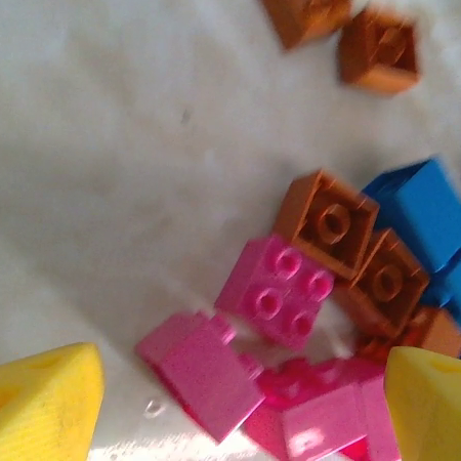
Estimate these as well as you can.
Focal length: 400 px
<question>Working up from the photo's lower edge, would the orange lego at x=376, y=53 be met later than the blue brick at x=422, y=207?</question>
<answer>yes</answer>
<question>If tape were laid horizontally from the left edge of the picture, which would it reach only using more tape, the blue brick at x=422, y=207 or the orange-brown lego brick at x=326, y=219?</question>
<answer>the blue brick</answer>
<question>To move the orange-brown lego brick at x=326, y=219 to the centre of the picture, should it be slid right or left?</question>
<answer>left</answer>
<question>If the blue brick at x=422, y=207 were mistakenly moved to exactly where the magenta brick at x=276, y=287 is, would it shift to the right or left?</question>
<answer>left</answer>
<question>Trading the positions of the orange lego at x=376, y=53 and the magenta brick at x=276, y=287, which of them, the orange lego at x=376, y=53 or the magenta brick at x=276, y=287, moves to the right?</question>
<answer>the magenta brick</answer>
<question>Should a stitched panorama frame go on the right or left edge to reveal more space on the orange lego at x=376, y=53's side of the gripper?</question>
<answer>right</answer>
